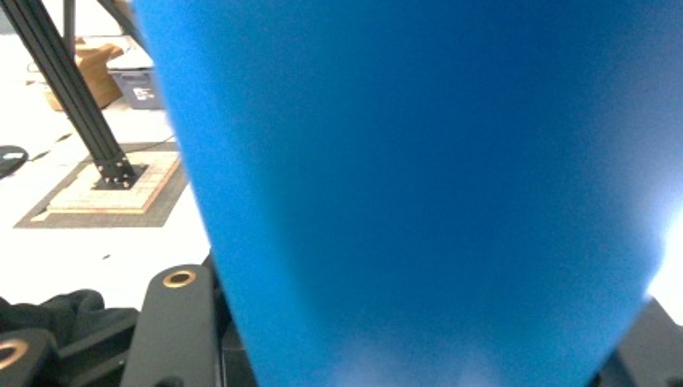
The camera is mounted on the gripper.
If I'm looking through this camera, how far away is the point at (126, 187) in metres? 1.61
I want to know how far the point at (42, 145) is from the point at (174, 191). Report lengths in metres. 1.11
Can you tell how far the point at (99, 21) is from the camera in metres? 3.24
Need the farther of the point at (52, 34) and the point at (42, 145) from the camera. point at (42, 145)
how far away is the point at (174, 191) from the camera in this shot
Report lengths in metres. 1.60
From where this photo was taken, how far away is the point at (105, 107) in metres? 2.48
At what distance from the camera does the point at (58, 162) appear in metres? 1.87
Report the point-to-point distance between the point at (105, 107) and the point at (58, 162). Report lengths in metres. 0.77
